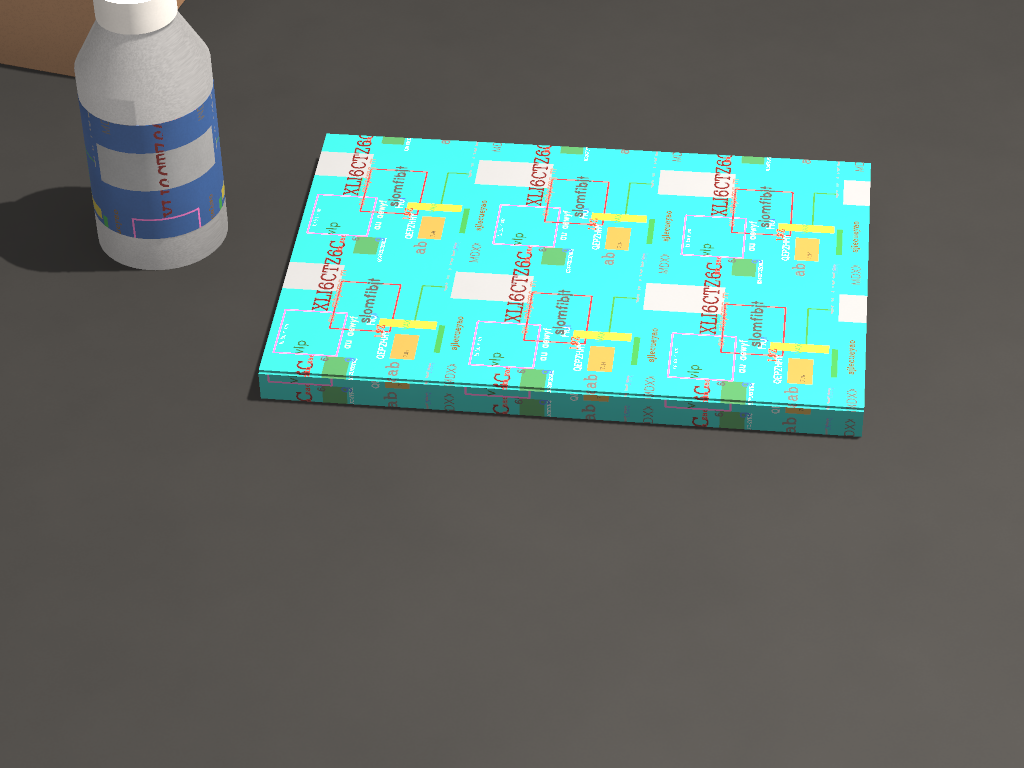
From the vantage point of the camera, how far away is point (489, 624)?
0.90 metres

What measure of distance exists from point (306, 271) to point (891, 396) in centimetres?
22.2

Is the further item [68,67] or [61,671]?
[68,67]

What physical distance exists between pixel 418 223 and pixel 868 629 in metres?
0.26

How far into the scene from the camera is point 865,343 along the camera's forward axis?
3.245ft

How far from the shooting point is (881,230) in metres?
1.06

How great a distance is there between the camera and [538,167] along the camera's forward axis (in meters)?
1.07

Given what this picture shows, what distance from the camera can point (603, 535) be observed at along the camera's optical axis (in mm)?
933

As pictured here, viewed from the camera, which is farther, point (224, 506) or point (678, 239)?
point (678, 239)

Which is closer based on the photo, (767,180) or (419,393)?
(419,393)

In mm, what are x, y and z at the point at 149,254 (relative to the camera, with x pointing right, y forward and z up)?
(-138, 1044, 49)

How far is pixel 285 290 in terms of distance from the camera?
101.8 centimetres

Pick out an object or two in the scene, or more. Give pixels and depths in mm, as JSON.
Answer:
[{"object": "bottle", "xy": [151, 135], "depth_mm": 1008}]

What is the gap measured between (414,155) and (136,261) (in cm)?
11.8

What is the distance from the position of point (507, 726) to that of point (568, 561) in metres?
0.08

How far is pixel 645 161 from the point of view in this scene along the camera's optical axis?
3.530 feet

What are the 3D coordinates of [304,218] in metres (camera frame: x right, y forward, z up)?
(-0.079, 1.051, 0.063)

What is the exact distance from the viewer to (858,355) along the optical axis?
0.98 metres
